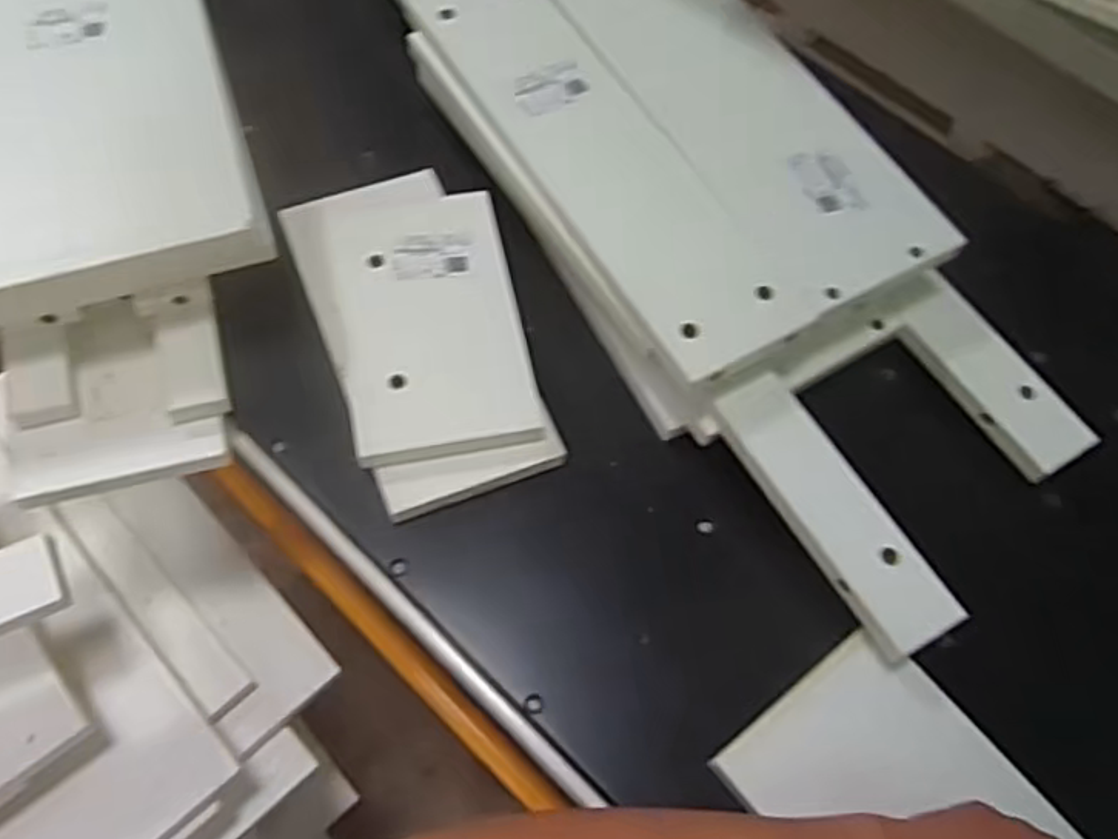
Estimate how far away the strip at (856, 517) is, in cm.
57.4
